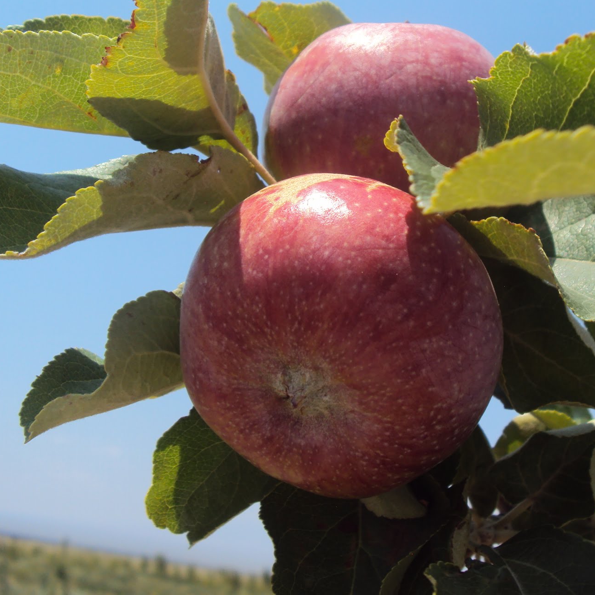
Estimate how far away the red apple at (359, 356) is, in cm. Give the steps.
Edge pixels: (339, 174), (339, 497)
Real size ≈ 6.9 cm
Size in the image = 497 − 174 = 323 px
Focal length ≈ 930 px
Depth = focal length × real size / size in the image = 930 × 6.9 / 323 = 19.9 cm
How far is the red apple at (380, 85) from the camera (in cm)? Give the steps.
Edge pixels: (266, 107), (478, 107)
Real size ≈ 5.2 cm
Size in the image = 478 − 266 = 212 px
Depth = focal length × real size / size in the image = 930 × 5.2 / 212 = 22.8 cm
